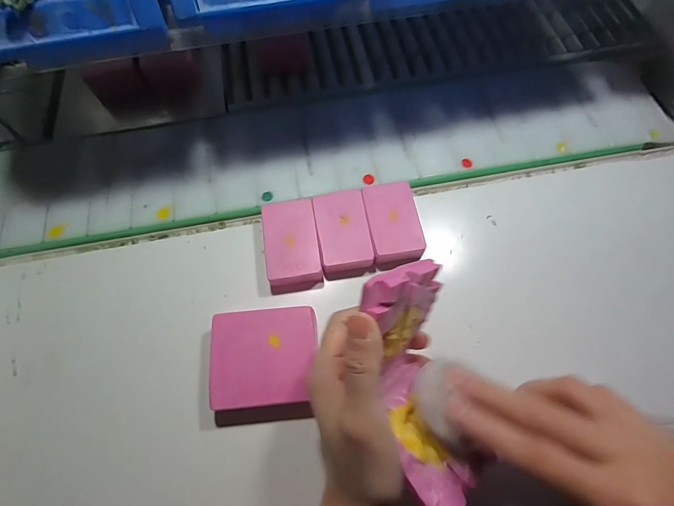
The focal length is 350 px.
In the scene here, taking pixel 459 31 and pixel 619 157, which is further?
pixel 459 31

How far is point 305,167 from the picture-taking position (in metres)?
0.34

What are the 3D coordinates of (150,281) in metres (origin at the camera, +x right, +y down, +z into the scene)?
(-0.159, 0.025, 0.300)

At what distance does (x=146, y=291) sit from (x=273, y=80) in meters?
0.26

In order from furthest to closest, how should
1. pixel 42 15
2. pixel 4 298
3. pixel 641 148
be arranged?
pixel 641 148
pixel 4 298
pixel 42 15

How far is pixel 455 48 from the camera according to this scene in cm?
40.6

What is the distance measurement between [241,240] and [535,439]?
9.93 inches

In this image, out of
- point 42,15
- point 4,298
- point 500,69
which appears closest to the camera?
point 42,15

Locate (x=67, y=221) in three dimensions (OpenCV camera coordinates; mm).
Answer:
(-243, -29, 315)

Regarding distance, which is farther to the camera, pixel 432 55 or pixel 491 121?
pixel 432 55

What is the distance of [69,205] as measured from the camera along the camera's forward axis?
1.052ft

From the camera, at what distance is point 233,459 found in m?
0.25

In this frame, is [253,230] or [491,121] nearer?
[253,230]

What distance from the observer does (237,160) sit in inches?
13.27

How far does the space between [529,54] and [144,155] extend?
429 millimetres

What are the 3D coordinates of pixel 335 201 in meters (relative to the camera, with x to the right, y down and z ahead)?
(-0.001, -0.045, 0.307)

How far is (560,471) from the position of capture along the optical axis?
156 mm

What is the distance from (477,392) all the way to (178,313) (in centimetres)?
23.0

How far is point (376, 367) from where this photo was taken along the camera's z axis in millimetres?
169

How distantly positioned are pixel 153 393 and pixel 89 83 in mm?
314

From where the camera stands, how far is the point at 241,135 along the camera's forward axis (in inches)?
13.74

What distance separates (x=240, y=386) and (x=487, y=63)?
412 mm

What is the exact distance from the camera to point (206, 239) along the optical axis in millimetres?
316
